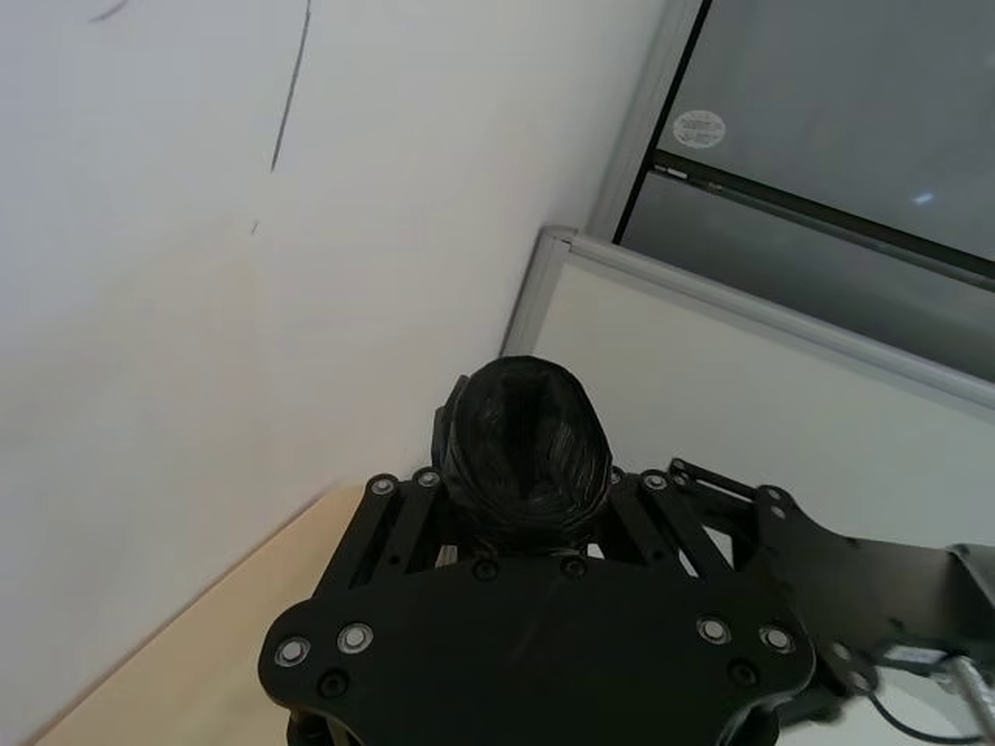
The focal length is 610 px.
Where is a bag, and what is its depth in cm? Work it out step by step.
Pixel: (527, 442)
Opposite edges: (449, 495), (599, 423)
Size in pixels = √((599 − 449)² + (495 − 423)²) = 166 px
True size ≈ 4.1 cm
Depth = focal length × true size / size in pixels = 610 × 4.1 / 166 = 15.1 cm
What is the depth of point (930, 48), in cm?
90.3
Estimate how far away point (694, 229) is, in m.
1.062
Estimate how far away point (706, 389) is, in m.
0.749
